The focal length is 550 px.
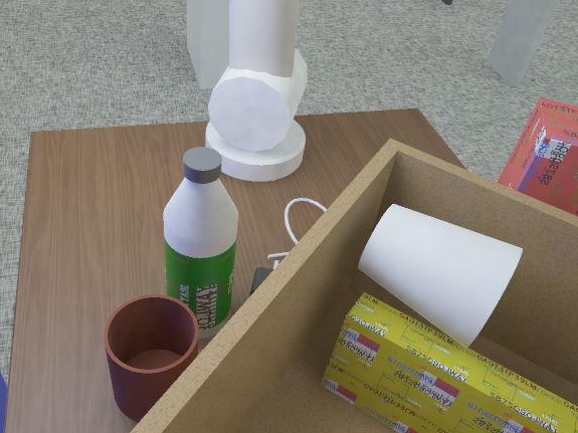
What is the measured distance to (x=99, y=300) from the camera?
54.6cm

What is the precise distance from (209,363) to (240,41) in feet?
1.34

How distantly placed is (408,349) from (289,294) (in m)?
0.11

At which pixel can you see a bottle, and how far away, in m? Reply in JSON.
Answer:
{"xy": [201, 241], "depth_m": 0.437}

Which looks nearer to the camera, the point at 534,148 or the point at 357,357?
the point at 357,357

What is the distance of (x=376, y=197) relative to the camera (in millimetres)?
512

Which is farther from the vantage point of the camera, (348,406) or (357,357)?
(348,406)

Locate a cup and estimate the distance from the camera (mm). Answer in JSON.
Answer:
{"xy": [439, 269], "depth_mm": 420}

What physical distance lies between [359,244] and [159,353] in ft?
0.71

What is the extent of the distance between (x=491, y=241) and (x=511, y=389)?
0.11 meters

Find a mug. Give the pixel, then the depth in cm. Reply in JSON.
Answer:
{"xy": [148, 346], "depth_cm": 50.1}

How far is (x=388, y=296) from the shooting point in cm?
59.3

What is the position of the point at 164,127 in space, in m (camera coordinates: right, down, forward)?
(-0.178, -0.128, 0.775)

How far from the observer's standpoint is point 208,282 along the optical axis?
47.4cm

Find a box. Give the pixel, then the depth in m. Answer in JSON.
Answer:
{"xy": [444, 390], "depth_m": 0.432}

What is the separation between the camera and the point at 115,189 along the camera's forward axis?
0.67m

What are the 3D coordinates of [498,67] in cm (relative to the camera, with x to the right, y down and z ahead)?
(97.1, -69.3, 260.9)

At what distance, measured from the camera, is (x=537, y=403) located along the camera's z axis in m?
0.42

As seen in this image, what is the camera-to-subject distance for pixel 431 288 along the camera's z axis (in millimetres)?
423

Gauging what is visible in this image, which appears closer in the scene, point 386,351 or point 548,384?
point 386,351

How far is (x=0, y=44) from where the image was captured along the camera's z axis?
228.1cm
